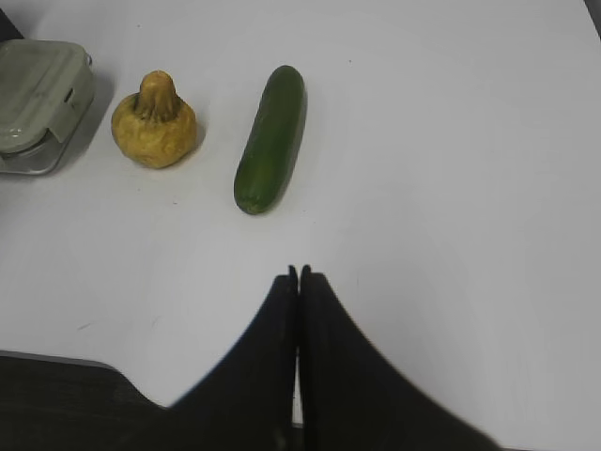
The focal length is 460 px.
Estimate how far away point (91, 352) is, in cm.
33.4
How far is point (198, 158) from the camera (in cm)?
43.7
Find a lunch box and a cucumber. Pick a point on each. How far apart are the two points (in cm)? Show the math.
Lunch box: pixel (37, 103), depth: about 39.6 cm
Cucumber: pixel (270, 137), depth: about 39.8 cm
Difference in the image plane: about 20.0 cm
Depth difference = 39.8 - 39.6 = 0.2 cm
Straight-line distance = sqrt(difference in the image plane^2 + depth difference^2) = sqrt(20.0^2 + 0.2^2) = 20.0 cm
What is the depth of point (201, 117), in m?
0.469
